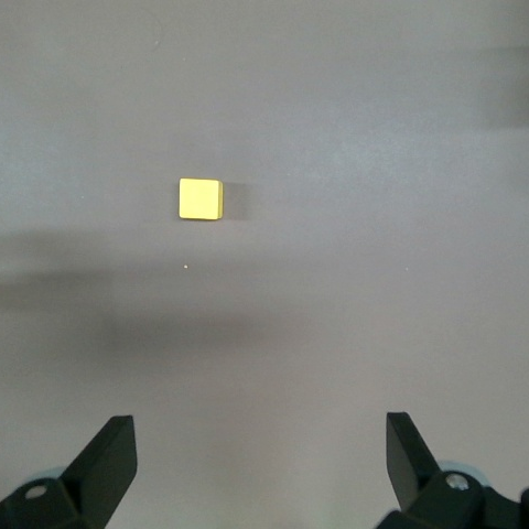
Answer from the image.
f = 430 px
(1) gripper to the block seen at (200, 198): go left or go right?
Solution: Easy: left.
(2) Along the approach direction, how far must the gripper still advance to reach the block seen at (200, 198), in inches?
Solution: 15.5 in ahead.
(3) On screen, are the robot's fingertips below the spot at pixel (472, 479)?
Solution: No.
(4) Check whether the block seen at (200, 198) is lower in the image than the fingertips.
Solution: No.
